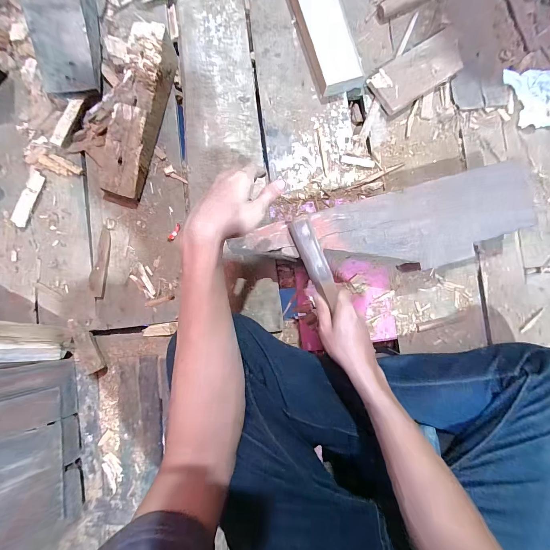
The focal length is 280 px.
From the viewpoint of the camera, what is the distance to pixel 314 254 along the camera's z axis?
434mm

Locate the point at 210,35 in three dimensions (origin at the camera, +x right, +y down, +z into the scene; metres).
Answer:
(-0.127, -0.475, 0.562)

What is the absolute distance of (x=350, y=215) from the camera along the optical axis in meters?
0.47

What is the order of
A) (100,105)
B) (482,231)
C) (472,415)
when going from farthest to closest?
(100,105), (482,231), (472,415)

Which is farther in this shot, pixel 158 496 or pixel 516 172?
pixel 516 172

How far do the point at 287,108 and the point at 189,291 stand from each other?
1.494 feet

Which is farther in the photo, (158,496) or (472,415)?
(472,415)

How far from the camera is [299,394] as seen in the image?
1.296 feet

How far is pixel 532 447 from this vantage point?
39.3 cm

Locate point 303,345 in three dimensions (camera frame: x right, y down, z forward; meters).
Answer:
(0.056, 0.136, 0.549)

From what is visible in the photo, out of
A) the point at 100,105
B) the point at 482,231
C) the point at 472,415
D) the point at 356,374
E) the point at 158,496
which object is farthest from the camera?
the point at 100,105

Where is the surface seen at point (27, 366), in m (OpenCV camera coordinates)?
(-0.418, 0.155, 0.478)

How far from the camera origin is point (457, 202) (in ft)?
1.58

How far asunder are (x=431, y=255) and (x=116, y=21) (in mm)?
754

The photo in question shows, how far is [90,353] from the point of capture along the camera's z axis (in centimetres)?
50.0

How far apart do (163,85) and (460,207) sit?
57.4 cm

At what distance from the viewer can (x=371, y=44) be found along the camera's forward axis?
581 mm

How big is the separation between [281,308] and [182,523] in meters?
0.36

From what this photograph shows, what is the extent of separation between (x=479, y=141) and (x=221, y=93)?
53.3cm

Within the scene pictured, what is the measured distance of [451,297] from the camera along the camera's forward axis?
0.57 meters

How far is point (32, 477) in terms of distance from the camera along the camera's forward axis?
1.447 feet

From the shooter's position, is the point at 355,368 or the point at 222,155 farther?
the point at 222,155

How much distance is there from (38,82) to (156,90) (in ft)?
0.81
